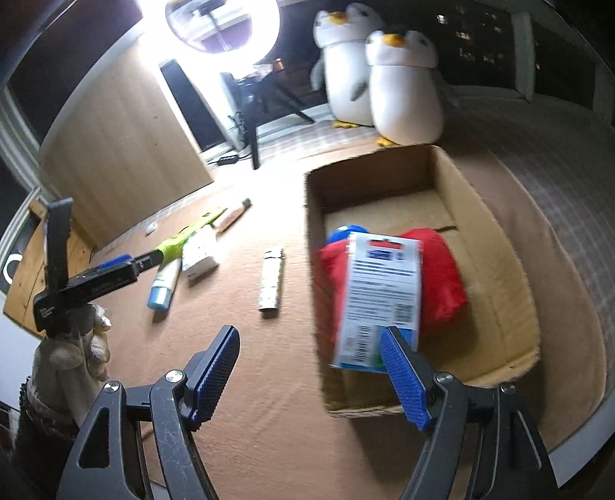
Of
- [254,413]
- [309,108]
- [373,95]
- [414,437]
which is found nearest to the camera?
[414,437]

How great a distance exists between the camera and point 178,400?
0.061 metres

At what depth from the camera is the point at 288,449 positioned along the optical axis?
17.7 centimetres

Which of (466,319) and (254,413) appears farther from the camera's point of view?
(254,413)

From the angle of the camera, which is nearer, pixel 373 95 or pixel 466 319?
pixel 466 319

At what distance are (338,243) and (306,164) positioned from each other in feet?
0.782

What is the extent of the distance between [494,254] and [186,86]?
65.9 centimetres

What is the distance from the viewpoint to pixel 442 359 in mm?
174

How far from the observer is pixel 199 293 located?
31.4 cm

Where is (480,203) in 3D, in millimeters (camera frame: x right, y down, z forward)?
(164, -61, 179)

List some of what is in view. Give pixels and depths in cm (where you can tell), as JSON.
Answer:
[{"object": "red pouch", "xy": [441, 277], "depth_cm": 17.4}, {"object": "wooden panel", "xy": [115, 153]}, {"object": "blue-white card pack", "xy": [380, 292], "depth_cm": 16.8}, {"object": "blue lid", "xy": [346, 230]}, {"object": "ring light", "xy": [223, 23]}, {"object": "tripod", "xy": [253, 127], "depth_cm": 40.4}]

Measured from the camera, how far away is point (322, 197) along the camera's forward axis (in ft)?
0.974

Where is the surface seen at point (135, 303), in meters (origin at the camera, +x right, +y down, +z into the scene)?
(-0.328, 0.068, 0.360)

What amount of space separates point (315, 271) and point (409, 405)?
0.467 feet

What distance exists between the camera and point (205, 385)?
0.070 m

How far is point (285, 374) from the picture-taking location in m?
0.219

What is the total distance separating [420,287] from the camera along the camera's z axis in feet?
0.565

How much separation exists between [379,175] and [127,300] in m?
0.500
